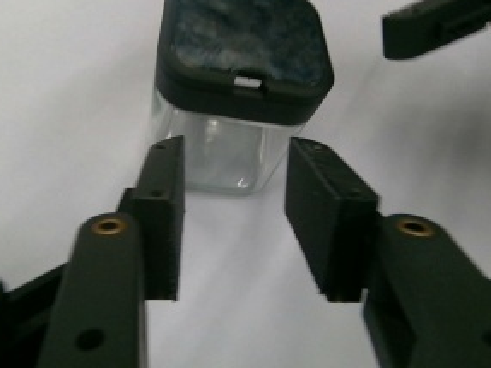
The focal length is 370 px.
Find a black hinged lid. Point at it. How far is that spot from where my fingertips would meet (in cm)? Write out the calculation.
Where the fingertips would meet: at (233, 169), depth ≈ 11.2 cm
Black hinged lid: at (243, 69), depth ≈ 14.2 cm
Ahead = object depth - fingertip depth = 14.2 - 11.2 = 3.0 cm
Right of the fingertips ≈ 0.7 cm
Down from the fingertips ≈ -3.8 cm
Straight-line distance = √(ahead² + right² + down²) = √(3.0² + 0.7² + (-3.8)²) = 4.9 cm
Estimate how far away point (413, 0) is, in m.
0.379
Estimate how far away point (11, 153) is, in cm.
20.4
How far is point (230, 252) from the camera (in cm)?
19.3
